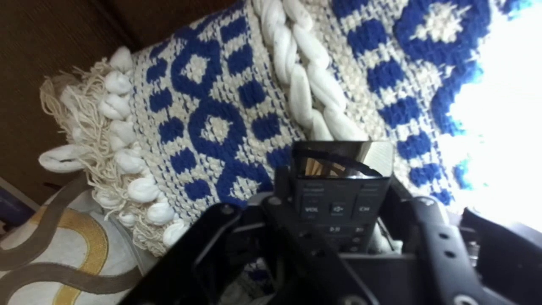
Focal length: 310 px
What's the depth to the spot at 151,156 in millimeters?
216 mm
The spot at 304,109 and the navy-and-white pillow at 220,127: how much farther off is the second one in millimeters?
29 mm
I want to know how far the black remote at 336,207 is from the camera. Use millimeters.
141 mm
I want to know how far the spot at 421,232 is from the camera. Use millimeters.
99 mm
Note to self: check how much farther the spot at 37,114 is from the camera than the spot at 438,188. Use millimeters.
166 mm
